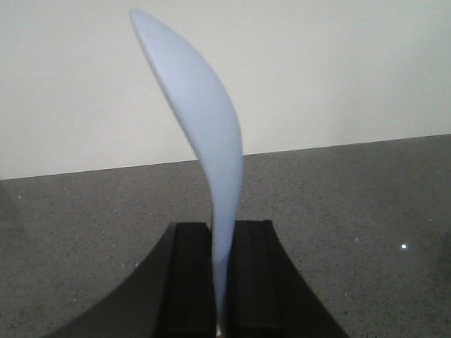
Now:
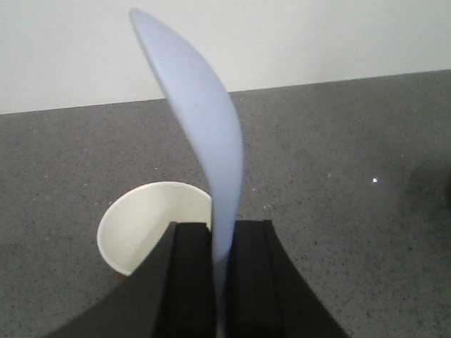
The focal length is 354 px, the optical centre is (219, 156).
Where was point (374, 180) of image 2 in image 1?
[403, 246]
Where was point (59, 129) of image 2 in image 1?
[91, 190]
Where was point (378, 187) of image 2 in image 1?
[408, 254]
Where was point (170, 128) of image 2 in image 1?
[196, 189]
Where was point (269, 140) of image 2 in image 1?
[294, 203]
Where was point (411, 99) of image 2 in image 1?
[435, 162]
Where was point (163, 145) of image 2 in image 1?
[189, 206]
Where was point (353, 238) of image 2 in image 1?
[385, 308]
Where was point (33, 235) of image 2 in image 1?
[62, 296]
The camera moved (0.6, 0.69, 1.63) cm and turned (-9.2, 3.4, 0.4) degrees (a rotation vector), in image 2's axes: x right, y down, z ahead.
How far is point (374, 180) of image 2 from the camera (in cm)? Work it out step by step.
Match in image 1: (403, 246)
Lens distortion: small
Without the rotation = (403, 246) rotated by (9.2, -3.4, -0.4) degrees = (373, 185)
Disparity in y = 185 − 180 = 5 px, too small to triangulate
Depth by eye ≈ 47.6 cm
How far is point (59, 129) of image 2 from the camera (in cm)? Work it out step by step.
Match in image 1: (91, 190)
Lens distortion: small
Without the rotation = (91, 190) rotated by (9.2, -3.4, -0.4) degrees = (67, 134)
Disparity in x = 67 − 59 = 8 px, too small to triangulate
Depth by eye ≈ 57.8 cm
